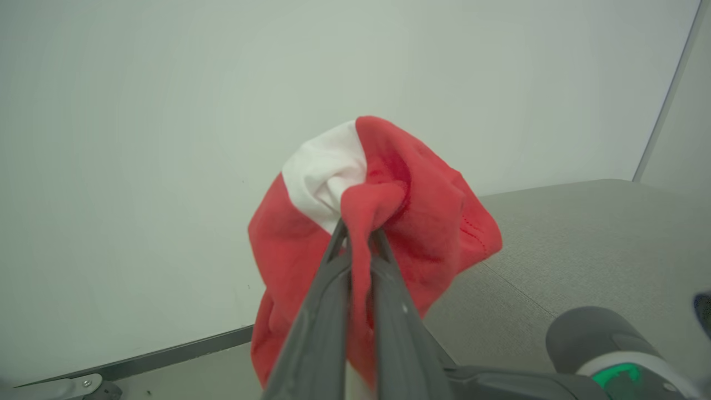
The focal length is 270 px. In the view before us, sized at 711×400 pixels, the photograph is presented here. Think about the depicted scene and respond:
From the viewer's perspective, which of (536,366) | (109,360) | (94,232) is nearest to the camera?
(536,366)

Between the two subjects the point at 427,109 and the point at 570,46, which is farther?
the point at 570,46

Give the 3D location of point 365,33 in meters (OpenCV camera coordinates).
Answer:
(0.020, -0.358, 0.533)

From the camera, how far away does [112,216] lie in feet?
1.527

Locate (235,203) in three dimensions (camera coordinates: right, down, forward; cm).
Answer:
(-24.6, -1.7, 55.3)

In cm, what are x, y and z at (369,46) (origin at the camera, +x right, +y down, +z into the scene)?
(2.9, -33.9, 54.7)

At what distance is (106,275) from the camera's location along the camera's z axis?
1.625 ft

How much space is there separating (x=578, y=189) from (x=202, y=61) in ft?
3.641

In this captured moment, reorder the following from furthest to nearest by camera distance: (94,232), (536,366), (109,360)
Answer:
(109,360) → (94,232) → (536,366)

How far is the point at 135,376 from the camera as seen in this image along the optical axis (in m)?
0.580

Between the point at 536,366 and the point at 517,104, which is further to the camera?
the point at 517,104

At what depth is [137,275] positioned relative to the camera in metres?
0.520

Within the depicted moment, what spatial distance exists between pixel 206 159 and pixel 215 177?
0.037 m

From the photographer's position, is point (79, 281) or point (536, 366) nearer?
point (536, 366)

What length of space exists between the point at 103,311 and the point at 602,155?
1747 mm

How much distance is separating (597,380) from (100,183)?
64.3 cm

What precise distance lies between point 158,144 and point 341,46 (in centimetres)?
38.1

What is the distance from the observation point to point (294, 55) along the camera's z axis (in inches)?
19.53

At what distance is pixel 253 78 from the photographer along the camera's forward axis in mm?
482

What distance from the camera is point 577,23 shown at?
0.751 m

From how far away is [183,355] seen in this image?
0.623 metres

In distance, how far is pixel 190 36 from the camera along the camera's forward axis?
0.420 meters

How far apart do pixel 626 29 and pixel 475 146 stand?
2.444 ft
